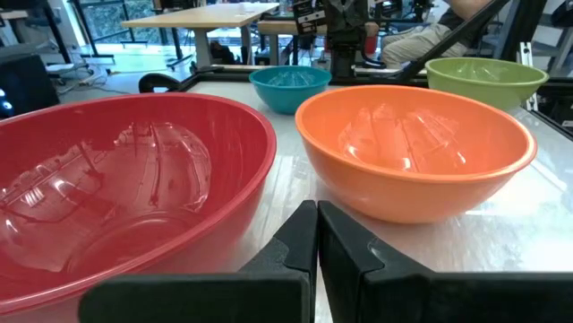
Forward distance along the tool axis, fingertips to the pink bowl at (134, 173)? 176 mm.
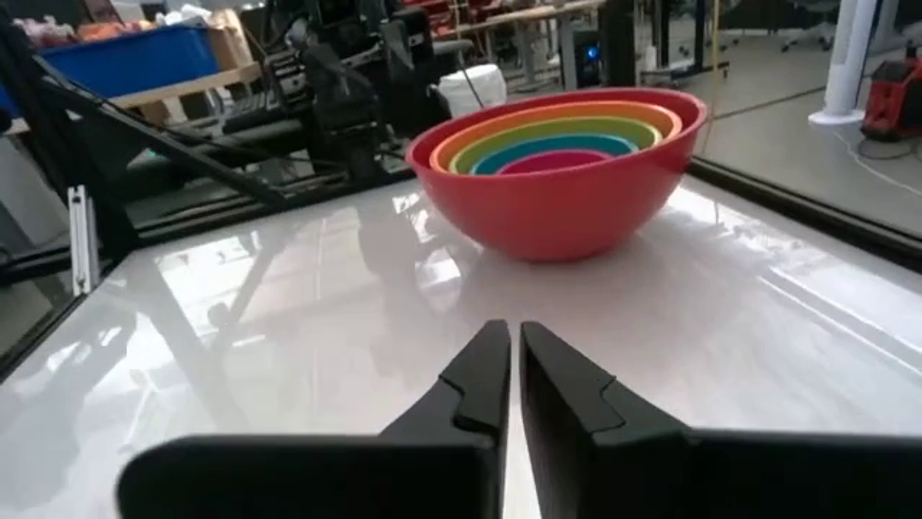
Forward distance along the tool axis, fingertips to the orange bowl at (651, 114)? 356 mm.
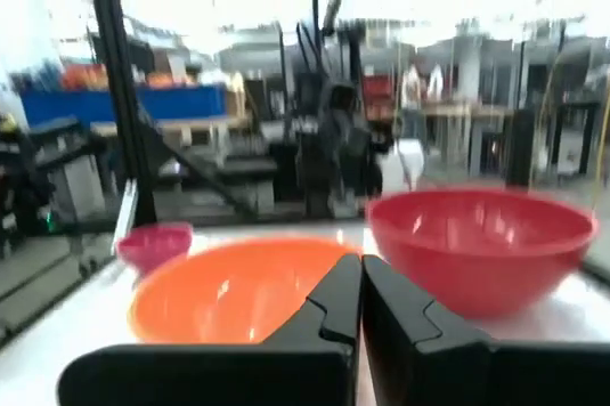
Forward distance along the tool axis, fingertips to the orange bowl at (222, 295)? 236 mm.
